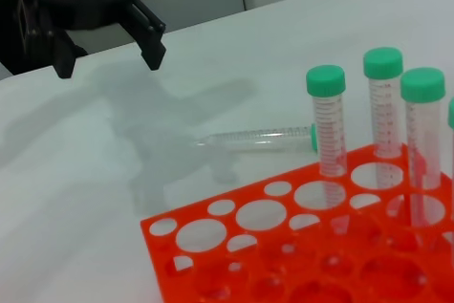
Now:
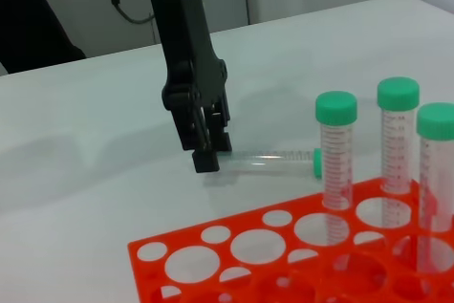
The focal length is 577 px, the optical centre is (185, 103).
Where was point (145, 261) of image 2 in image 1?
[157, 236]
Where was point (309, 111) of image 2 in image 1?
[301, 87]
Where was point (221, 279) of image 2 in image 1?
[228, 247]
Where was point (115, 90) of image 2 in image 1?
[117, 83]
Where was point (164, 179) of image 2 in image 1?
[170, 163]
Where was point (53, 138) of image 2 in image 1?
[61, 132]
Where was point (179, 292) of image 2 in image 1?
[190, 261]
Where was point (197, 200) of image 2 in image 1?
[203, 180]
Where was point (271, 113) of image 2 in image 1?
[269, 93]
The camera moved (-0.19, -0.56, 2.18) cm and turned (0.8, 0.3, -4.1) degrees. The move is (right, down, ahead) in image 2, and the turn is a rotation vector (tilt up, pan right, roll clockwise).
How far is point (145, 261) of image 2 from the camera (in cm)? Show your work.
Match in image 1: (157, 236)
Lens distortion: small
With the camera's turn undone = (157, 236) rotated by (-0.8, -0.3, 4.1) degrees = (144, 242)
Shift in y = 242 - 261 = -19 px
Pixels from centre = 242 - 103 = 139 px
Depth = (focal length × move down - pixels from centre × move ahead) / shift = (577 × (-0.56) - 139 × 2.18) / (-19) = (-323.12 - 303.02) / (-19) = -626.14 / (-19) = 33.0 cm
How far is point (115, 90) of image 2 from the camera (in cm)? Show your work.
Match in image 1: (117, 83)
Lens distortion: small
With the camera's turn undone = (117, 83) rotated by (-0.8, -0.3, 4.1) degrees = (115, 86)
Shift in y = 86 - 90 = -4 px, too small to triangulate
Depth by eye ≈ 68.8 cm
